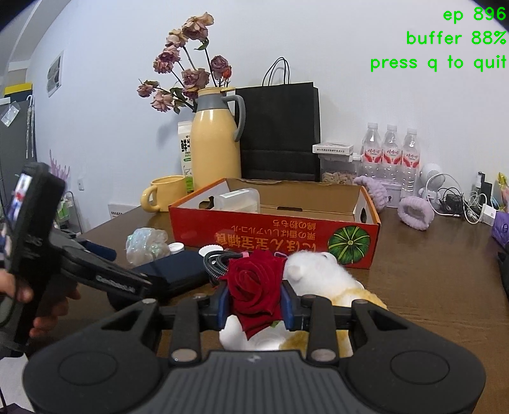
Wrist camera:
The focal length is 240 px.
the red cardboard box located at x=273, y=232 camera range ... 33.3cm.
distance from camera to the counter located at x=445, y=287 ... 25.0cm.
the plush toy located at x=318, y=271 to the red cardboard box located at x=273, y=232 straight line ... 13.8cm.
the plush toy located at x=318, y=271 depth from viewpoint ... 20.3cm.
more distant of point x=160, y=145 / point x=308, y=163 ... Point x=160, y=145.
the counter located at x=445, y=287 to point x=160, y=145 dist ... 109.3cm.
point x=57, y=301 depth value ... 15.6cm.
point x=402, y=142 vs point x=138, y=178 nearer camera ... Point x=402, y=142.
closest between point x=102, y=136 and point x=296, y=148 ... Point x=296, y=148.
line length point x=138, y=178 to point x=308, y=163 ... 86.6cm.
